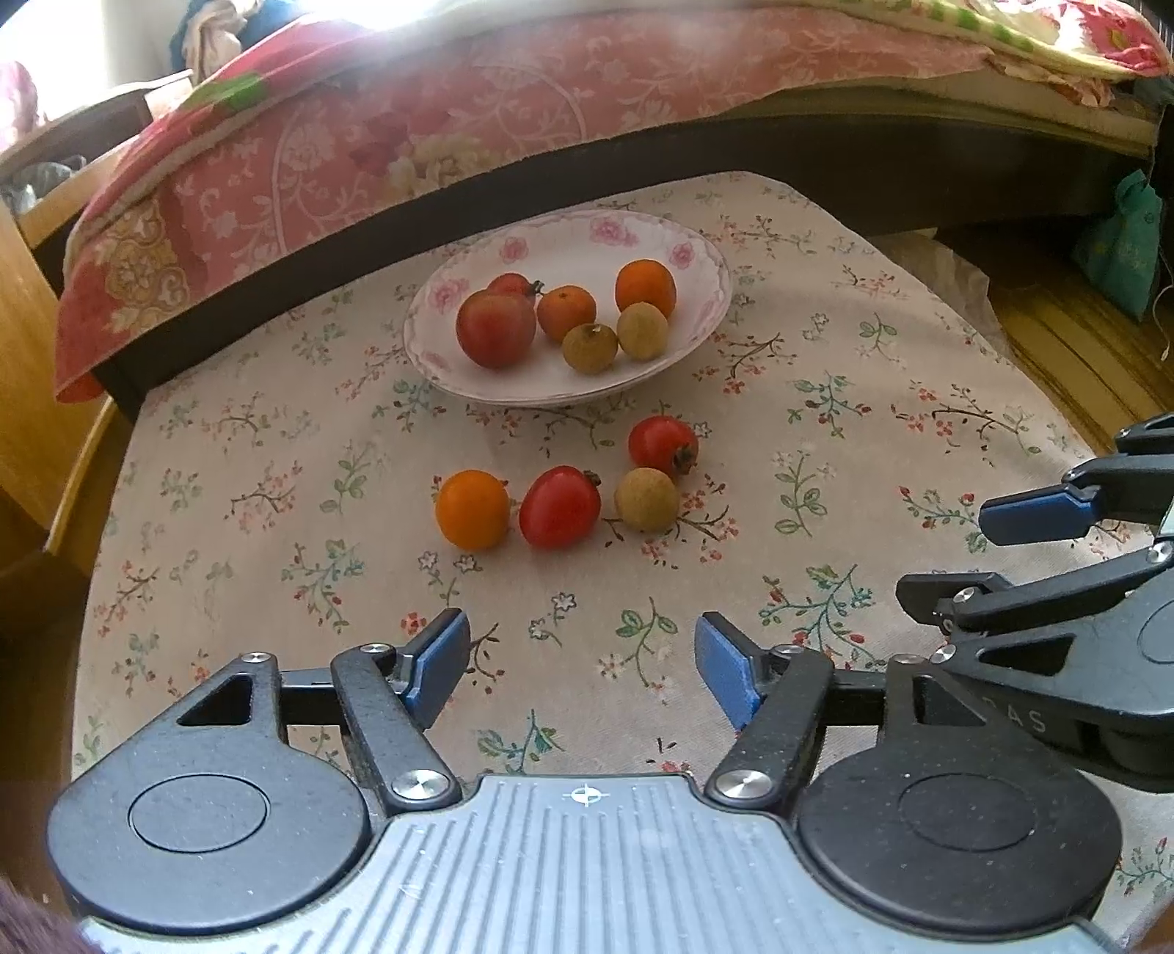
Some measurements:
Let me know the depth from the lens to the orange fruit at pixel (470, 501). About 8.5 inches
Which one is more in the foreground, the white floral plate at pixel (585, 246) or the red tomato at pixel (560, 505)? The red tomato
